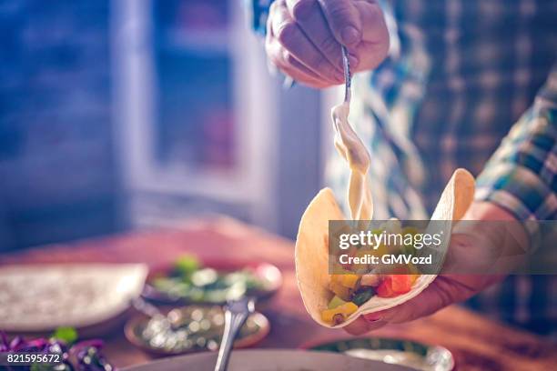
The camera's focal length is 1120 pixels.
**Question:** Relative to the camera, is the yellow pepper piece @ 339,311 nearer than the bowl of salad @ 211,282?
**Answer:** Yes.

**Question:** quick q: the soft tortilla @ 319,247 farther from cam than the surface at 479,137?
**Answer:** No.

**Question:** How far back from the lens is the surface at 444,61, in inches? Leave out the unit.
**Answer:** 51.9

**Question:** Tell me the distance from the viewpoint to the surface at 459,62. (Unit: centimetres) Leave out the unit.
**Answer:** 131.1

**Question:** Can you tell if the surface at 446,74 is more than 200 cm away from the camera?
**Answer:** No.

